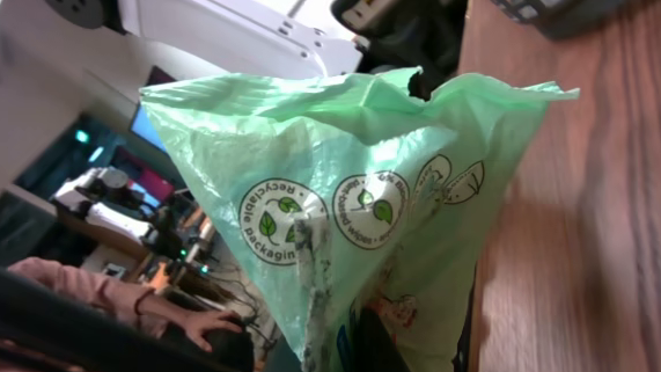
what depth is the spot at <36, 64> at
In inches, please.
It's roughly 135.0 in from the lens.

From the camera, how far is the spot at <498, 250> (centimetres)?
I'd estimate 31.6 cm.

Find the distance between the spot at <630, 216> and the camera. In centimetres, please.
Its depth is about 24.4 cm.

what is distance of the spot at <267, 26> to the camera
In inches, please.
Maybe 12.1 in.

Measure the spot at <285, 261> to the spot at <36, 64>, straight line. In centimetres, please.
roughly 441.8 cm

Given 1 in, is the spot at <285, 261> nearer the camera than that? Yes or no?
No.

